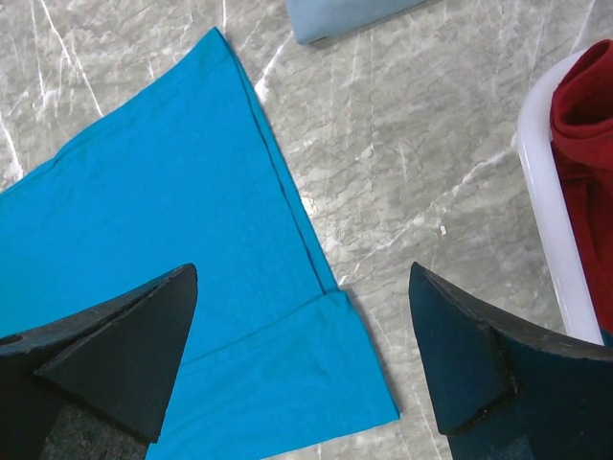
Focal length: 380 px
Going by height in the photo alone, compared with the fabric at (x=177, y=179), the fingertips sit lower.
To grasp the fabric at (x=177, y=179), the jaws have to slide left.
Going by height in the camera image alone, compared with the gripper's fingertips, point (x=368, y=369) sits lower.
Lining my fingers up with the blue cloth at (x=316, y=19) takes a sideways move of 0.005 meters to the right.
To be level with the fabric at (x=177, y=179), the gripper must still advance 0.163 meters.
